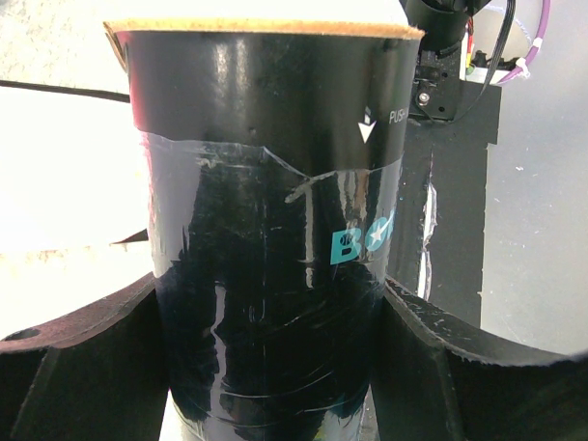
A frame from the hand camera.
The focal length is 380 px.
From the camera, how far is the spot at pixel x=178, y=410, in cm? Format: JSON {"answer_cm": 11.1}
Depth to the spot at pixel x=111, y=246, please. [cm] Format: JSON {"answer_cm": 36.3}
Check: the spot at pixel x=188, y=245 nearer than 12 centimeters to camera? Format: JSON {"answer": true}
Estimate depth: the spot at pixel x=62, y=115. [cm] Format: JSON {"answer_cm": 36.6}
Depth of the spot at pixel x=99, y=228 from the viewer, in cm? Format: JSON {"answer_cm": 34.0}
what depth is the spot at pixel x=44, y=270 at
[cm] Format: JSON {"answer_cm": 36.0}
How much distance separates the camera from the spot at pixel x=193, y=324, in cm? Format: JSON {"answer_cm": 8.8}
